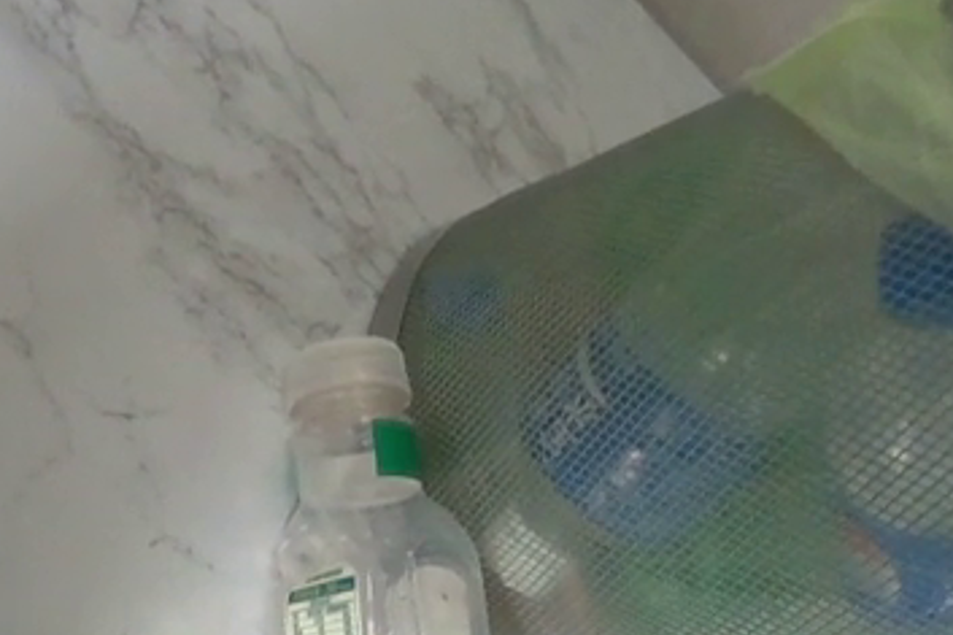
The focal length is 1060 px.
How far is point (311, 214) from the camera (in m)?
0.393
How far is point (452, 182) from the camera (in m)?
0.456
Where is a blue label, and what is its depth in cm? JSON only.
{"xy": [624, 449], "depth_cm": 30.4}
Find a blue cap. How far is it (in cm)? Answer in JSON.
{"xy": [938, 276], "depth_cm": 24.1}
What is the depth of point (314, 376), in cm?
34.7
